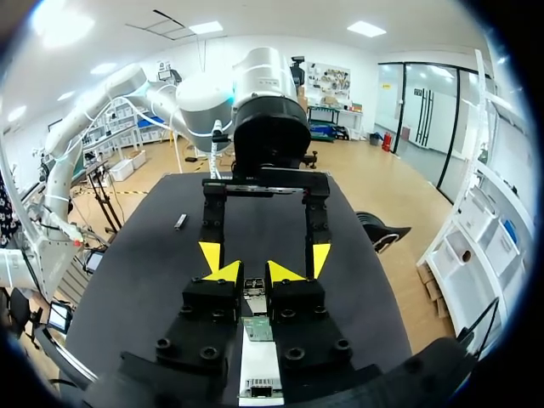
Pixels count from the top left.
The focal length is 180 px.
1. depth check: the spot at pixel <384, 85> beyond the spot at pixel <278, 116>? (Y/N)
Y.
2. the depth at the spot at pixel <324, 75> in mm?
3227
3. What depth would a depth sensor at the camera report for the spot at pixel <132, 92> in mm?
359
